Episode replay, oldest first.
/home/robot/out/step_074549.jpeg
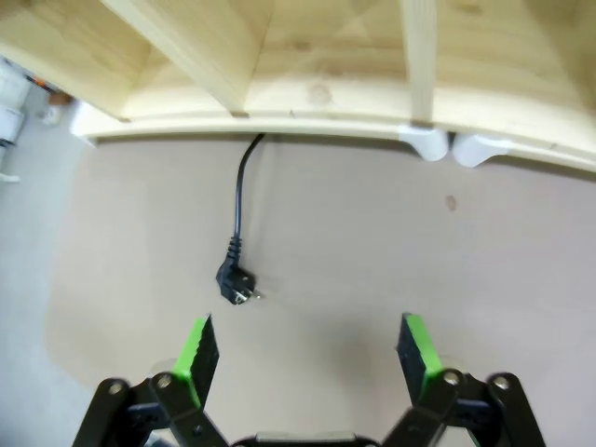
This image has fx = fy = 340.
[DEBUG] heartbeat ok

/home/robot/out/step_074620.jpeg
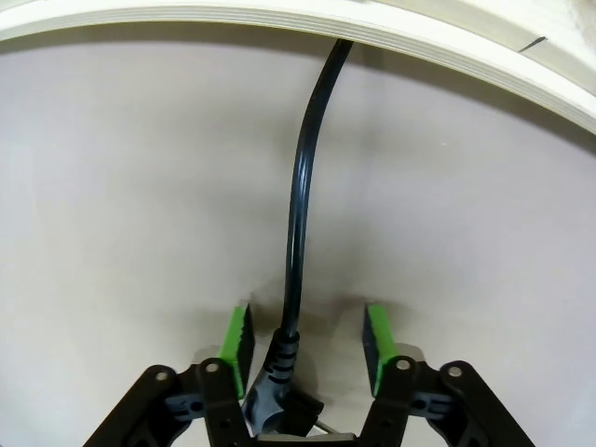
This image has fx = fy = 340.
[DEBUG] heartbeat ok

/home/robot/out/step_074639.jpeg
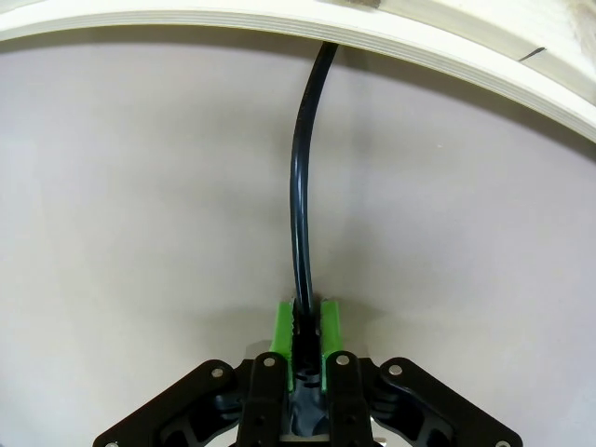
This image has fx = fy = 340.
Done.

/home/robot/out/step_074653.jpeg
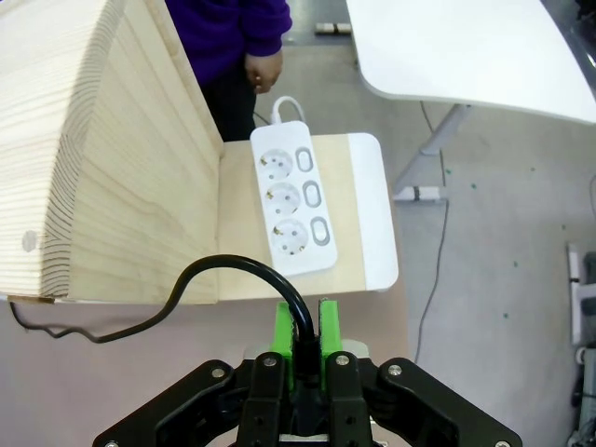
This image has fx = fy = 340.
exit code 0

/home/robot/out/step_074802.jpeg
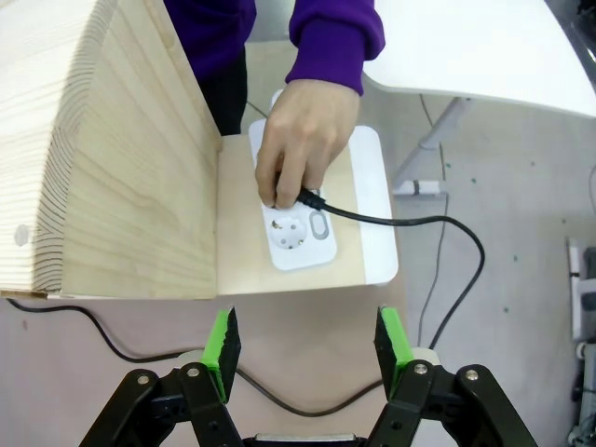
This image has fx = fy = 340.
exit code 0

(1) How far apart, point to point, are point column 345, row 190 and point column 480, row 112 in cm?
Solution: Approx. 154 centimeters.
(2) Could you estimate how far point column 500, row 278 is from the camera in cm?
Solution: Approx. 133 centimeters.
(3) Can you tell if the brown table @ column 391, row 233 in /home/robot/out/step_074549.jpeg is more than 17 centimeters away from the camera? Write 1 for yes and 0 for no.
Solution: 1
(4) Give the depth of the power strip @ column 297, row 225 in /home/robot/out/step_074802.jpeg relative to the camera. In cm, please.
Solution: Approx. 35 centimeters.
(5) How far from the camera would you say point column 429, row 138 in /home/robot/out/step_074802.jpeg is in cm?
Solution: Approx. 88 centimeters.
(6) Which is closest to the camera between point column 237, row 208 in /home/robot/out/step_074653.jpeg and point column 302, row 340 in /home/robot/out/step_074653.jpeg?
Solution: Point column 302, row 340 in /home/robot/out/step_074653.jpeg.
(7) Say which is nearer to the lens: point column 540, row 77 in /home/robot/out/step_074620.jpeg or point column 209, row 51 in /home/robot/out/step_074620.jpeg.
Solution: Point column 540, row 77 in /home/robot/out/step_074620.jpeg.
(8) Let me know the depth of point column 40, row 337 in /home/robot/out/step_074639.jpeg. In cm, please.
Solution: Approx. 18 centimeters.
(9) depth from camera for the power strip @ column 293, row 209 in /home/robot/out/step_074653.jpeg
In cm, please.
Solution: Approx. 36 centimeters.
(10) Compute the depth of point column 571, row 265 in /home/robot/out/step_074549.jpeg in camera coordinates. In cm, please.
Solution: Approx. 25 centimeters.
